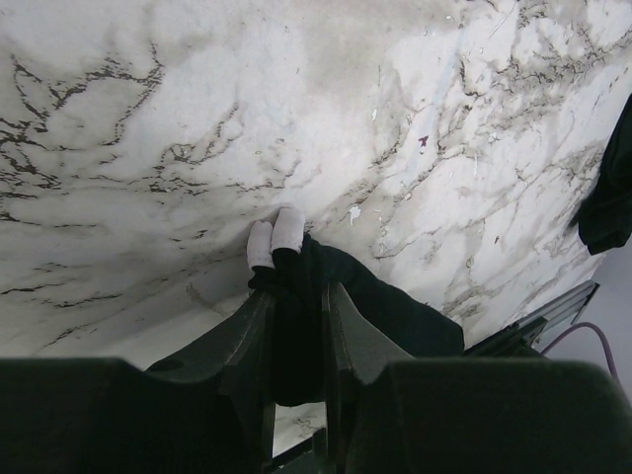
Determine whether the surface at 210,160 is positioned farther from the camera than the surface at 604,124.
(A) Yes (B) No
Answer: (B)
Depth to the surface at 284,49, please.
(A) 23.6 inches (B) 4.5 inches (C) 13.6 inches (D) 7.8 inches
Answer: (B)
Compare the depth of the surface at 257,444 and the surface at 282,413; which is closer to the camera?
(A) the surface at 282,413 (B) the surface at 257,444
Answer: (B)
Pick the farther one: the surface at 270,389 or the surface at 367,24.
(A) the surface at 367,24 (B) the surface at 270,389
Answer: (A)
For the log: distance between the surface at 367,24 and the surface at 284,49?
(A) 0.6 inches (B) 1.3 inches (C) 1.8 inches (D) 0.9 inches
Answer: (B)
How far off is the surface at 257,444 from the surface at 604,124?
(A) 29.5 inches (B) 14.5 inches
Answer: (B)
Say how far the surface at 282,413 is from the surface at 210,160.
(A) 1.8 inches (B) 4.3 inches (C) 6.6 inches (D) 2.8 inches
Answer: (C)
